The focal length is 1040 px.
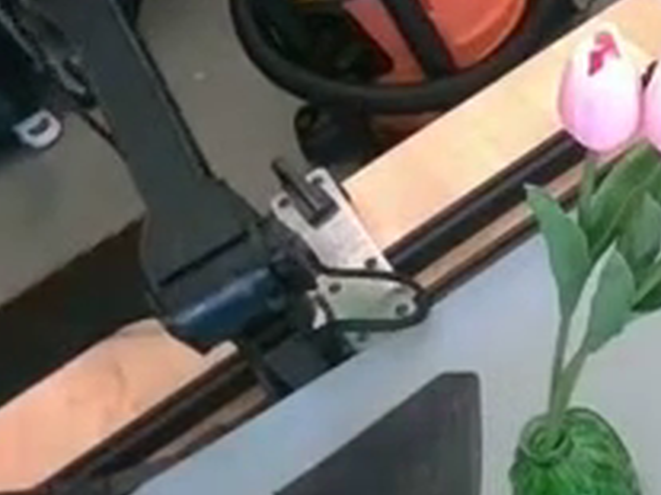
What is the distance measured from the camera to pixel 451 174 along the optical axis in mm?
771

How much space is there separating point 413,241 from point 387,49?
1222mm

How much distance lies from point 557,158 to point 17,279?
75.12 inches

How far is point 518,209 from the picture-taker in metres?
0.71

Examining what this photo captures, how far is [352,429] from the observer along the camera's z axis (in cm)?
65.7

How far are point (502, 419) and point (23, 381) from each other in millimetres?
1740

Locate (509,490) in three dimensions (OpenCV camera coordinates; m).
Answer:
(0.104, 0.141, 0.592)

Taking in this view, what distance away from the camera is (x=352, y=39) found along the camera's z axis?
1.93 m

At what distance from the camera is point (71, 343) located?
7.292ft

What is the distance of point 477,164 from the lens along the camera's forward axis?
2.508 ft

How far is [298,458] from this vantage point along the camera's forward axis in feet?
2.16

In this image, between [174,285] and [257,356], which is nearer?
[174,285]

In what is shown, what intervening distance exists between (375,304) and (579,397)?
155 mm

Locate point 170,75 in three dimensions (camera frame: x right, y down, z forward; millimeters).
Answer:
(-376, -427, 2682)

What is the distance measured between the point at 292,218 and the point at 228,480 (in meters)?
0.22

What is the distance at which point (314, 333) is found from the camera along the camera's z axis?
68.3 cm

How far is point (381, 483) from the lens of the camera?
0.08m

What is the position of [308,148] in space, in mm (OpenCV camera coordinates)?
(-34, -195, 2084)

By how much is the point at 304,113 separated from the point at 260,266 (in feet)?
5.01
